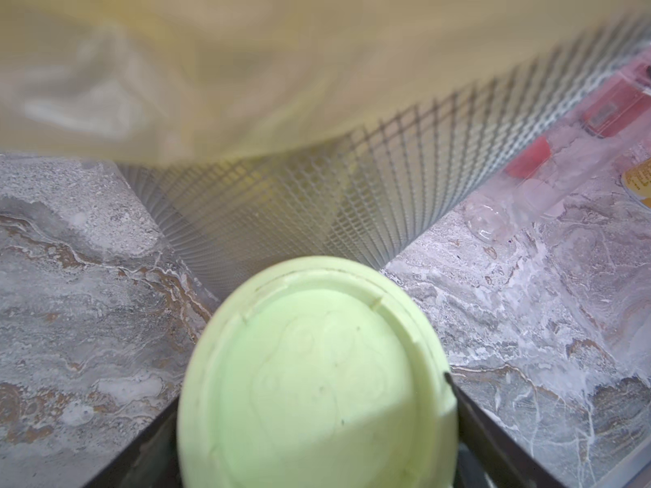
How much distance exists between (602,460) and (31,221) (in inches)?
19.60

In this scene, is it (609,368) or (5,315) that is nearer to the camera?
(5,315)

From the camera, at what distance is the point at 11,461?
15.5 centimetres

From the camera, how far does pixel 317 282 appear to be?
0.259 ft

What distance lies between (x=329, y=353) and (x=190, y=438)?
38mm

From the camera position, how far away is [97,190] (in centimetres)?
23.7

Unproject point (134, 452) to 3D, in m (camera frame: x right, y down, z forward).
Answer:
(-0.046, 0.047, 0.066)

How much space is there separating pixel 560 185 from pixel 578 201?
3.0 cm

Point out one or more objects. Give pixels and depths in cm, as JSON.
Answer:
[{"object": "lid", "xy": [314, 371], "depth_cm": 7.6}]

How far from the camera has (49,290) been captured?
196mm

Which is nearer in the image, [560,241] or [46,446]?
[46,446]

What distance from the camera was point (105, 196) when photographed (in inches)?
9.28

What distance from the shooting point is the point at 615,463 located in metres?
0.23

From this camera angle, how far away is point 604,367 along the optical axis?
0.887ft

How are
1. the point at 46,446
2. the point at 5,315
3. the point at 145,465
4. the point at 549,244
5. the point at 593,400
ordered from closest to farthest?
the point at 145,465, the point at 46,446, the point at 5,315, the point at 593,400, the point at 549,244

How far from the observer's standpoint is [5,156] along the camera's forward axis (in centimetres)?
23.2

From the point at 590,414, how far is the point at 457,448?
269 mm

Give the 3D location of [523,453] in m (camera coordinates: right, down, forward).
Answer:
(0.047, 0.047, 0.067)
